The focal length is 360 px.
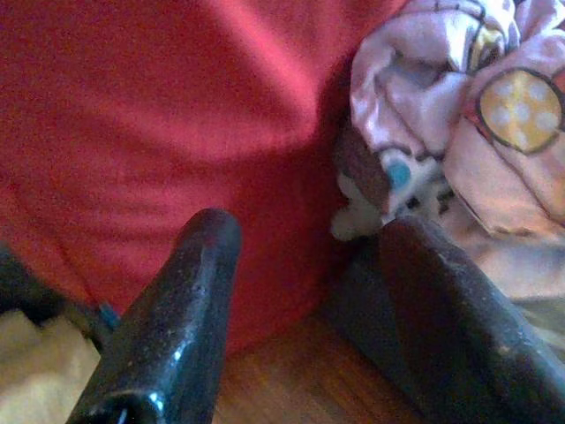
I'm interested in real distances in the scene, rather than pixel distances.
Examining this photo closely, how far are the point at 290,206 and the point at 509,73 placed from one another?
0.244m

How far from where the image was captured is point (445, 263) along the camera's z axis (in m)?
0.072

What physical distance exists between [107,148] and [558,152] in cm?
32.3

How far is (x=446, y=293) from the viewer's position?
0.067 metres

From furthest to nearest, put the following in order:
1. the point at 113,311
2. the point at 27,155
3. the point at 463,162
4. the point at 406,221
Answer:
1. the point at 113,311
2. the point at 463,162
3. the point at 27,155
4. the point at 406,221

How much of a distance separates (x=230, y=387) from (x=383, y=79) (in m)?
0.535

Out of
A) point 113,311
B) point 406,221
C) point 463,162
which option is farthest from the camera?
point 113,311

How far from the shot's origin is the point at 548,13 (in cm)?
29.1

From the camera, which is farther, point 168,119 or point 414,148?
point 414,148

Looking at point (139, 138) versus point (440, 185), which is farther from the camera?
point (440, 185)

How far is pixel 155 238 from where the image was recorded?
12.09 inches

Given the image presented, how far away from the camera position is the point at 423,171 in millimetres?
324

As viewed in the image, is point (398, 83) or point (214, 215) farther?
point (398, 83)

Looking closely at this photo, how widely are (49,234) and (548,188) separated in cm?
38.2

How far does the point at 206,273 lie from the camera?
0.226 ft

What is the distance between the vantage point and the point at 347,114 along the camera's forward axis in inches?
14.13

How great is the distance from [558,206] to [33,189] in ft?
1.216

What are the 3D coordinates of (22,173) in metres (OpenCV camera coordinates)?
(-0.155, -0.023, 0.209)

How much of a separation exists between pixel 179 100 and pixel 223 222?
0.461ft

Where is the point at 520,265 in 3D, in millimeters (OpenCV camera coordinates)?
(215, 48, 317)

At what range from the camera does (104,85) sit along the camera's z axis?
0.576 feet

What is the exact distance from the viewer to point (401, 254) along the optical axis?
9.0cm

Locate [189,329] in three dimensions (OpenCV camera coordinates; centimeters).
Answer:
(-1.6, 2.0, 5.9)
